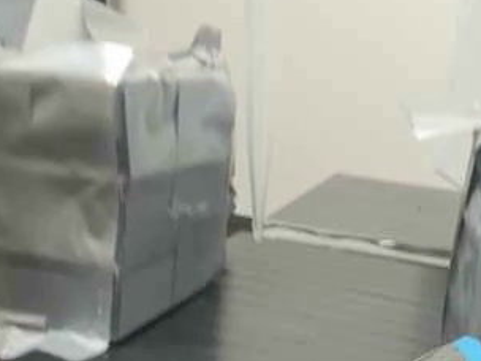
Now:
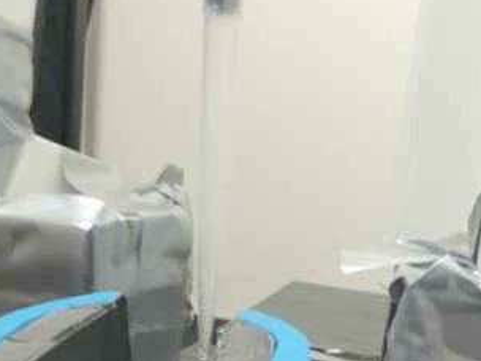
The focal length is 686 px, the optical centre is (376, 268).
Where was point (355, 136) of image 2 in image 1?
[399, 17]
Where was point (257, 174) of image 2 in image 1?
[293, 62]
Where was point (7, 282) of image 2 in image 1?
[29, 149]
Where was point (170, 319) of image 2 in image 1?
[214, 199]
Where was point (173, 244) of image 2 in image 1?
[213, 112]
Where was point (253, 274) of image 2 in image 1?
[292, 170]
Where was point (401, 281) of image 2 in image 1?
out of view
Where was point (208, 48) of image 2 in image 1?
out of view
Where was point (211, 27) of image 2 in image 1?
out of view
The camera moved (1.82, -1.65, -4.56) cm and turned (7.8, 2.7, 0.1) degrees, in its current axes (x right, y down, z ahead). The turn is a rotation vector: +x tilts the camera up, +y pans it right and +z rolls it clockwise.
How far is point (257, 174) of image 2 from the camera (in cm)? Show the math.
In image 1: (293, 62)
Lens distortion: small
Without the rotation = (293, 62) rotated by (-7.8, -2.7, -0.1) degrees = (263, 160)
Disparity in y = 160 - 174 = -14 px
Pixels from centre = 160 - 268 = -108 px
Depth = (focal length * move down - pixels from centre * move ahead) / disparity = (686 * (-1.65) - (-108) * (-4.56)) / (-14) = (-1131.9 - 492.48) / (-14) = -1624.38 / (-14) = 116.0 cm
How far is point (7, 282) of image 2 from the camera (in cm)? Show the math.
In image 1: (29, 149)
Lens distortion: too large to triangulate
Depth ≈ 32.5 cm
